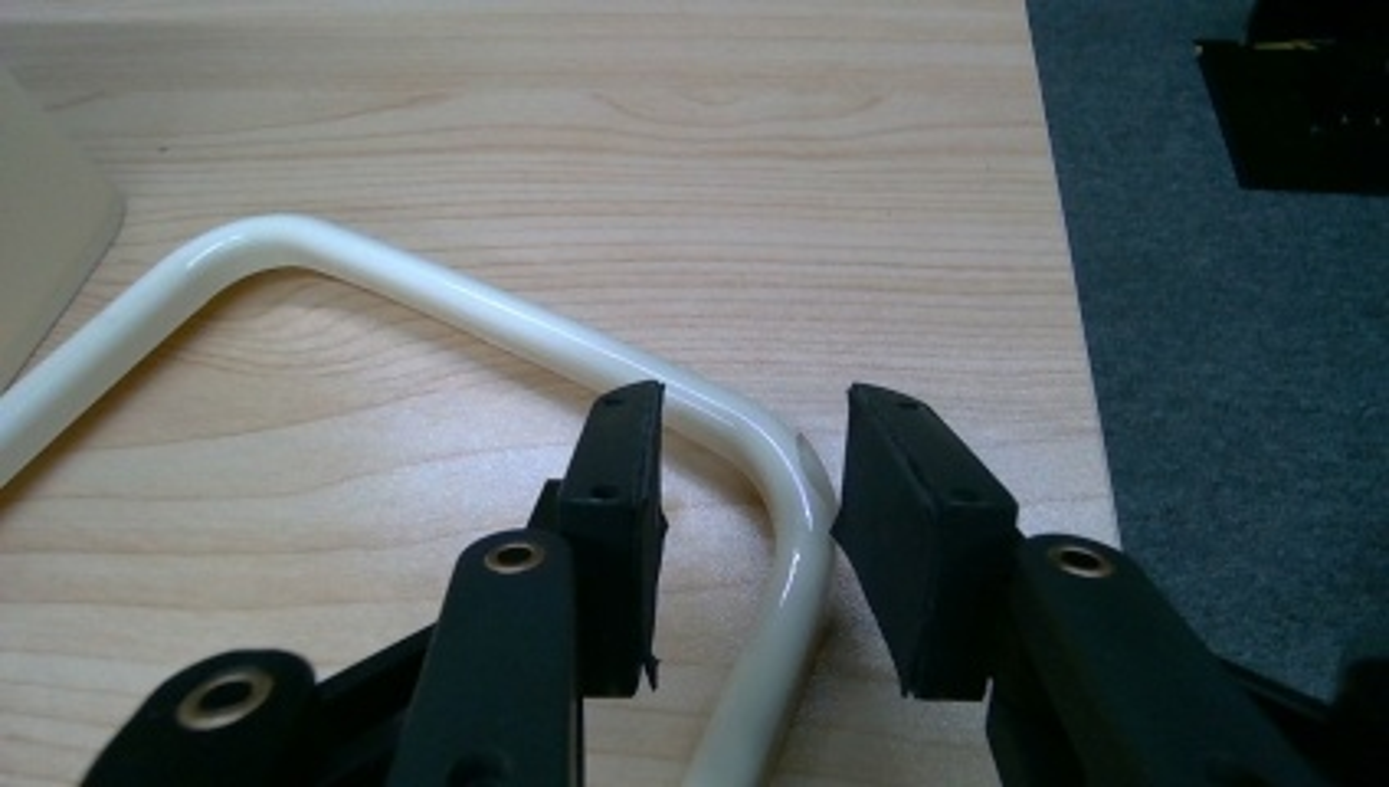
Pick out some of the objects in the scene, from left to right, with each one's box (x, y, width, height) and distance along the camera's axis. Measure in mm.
1. white bent metal tube: [0, 216, 835, 571], 107 mm
2. black metal part: [82, 649, 236, 138], 63 mm
3. black metal part: [387, 528, 196, 259], 62 mm
4. black metal part: [534, 380, 134, 315], 85 mm
5. black metal part: [832, 384, 187, 314], 86 mm
6. black metal part: [1009, 535, 314, 252], 63 mm
7. black metal part: [1196, 0, 193, 193], 1046 mm

